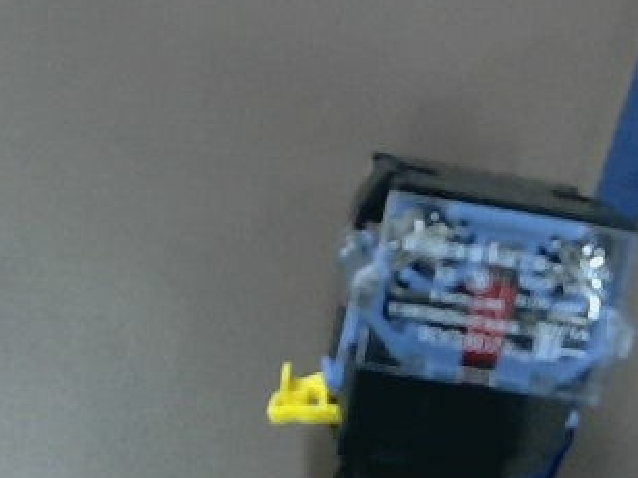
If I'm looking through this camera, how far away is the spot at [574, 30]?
Approx. 15.1cm
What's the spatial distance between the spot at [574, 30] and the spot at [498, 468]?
Approx. 7.0cm
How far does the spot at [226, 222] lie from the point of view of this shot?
Approx. 16.0cm
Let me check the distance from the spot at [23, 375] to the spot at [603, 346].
Approx. 9.9cm
